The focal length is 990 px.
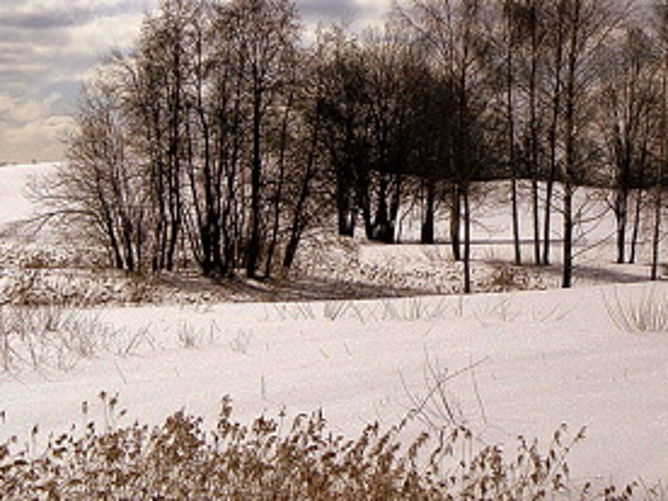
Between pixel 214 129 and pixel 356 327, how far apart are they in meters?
21.2

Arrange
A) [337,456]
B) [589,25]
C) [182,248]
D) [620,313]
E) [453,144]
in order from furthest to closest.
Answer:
[182,248], [453,144], [589,25], [620,313], [337,456]

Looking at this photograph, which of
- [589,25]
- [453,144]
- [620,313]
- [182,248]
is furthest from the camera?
[182,248]

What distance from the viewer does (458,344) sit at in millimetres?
10003

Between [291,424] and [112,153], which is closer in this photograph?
[291,424]

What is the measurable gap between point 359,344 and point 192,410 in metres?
2.46

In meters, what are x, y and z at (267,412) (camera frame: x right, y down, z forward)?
(-0.50, 1.29, 8.18)

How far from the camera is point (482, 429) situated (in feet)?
24.3

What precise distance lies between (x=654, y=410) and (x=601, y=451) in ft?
2.69

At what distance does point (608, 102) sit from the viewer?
94.1 feet

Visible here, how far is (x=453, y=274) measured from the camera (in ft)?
99.1

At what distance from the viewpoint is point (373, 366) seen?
9.30 meters

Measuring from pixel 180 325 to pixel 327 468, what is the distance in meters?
6.32

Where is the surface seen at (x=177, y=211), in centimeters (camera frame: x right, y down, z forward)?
(-484, -127, 3300)

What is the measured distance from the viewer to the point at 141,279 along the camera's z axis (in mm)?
29596

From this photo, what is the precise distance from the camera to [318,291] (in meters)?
29.2

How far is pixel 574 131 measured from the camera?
25097 millimetres

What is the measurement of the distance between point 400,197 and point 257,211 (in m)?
13.8

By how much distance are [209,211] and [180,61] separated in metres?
4.63

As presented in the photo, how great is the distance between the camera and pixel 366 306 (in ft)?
45.9

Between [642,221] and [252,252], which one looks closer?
[252,252]

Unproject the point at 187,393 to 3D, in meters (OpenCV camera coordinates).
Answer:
(-1.21, 1.21, 8.87)
